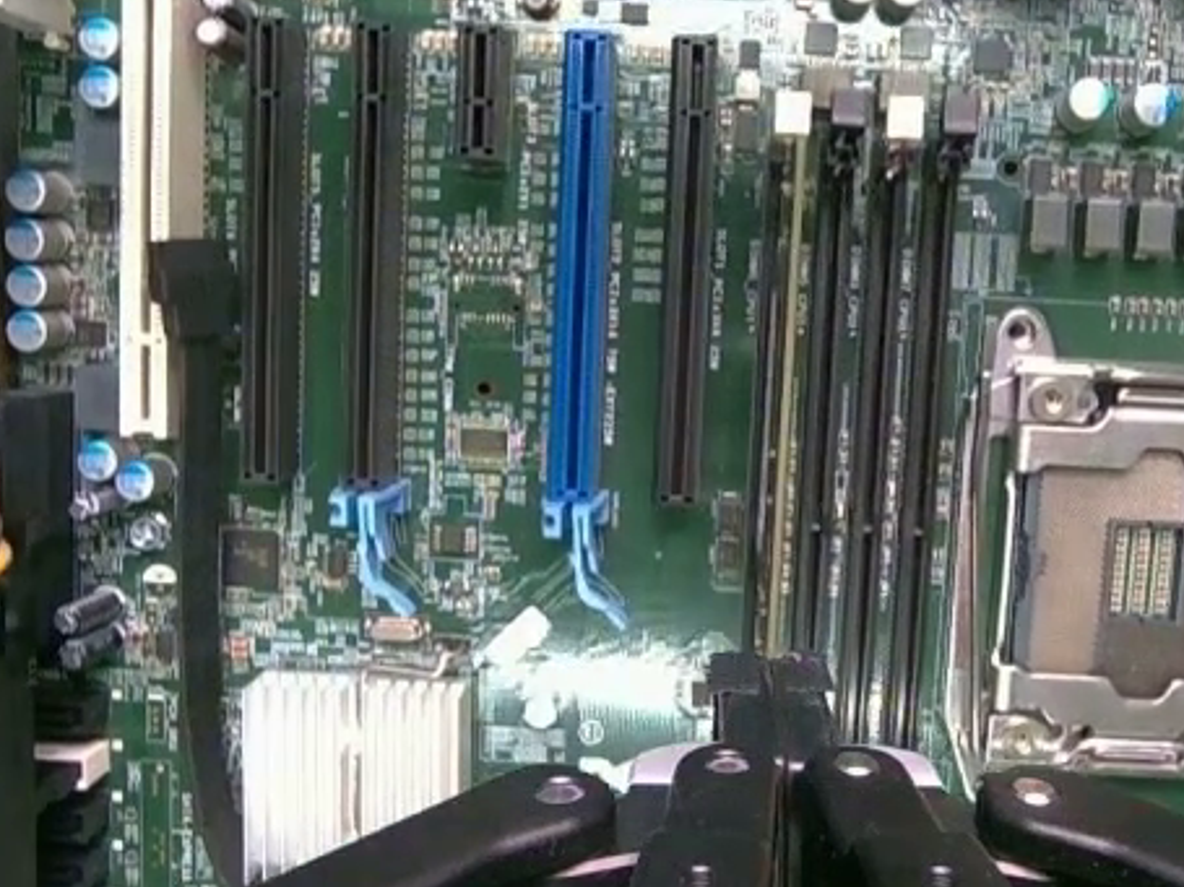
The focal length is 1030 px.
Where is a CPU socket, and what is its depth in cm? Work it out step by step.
Location: (1172, 492)
Endpoints: (1144, 773), (1168, 367)
Apparent size = sqrt((1168 - 1144)^2 + (773 - 367)^2) = 407 px
Real size ≈ 8.3 cm
Distance from the camera = focal length * real size / apparent size = 1030 * 8.3 / 407 = 21.0 cm
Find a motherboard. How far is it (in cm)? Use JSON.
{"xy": [779, 245], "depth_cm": 20.4}
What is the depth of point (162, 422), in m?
0.194
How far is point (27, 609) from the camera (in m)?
0.197
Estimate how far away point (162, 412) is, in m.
0.194
